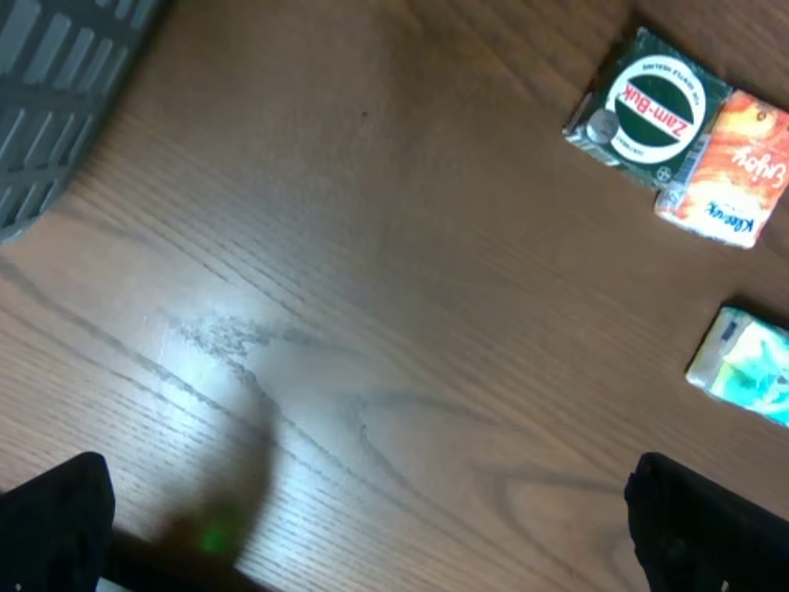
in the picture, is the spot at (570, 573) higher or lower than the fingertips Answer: Lower.
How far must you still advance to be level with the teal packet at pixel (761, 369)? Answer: 19.6 centimetres.
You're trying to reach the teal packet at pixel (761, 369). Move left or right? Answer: Right.
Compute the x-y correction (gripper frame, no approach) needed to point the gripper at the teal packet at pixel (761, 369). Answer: Right 23.8 centimetres, then down 10.6 centimetres.
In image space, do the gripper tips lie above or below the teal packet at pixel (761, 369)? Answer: Below.
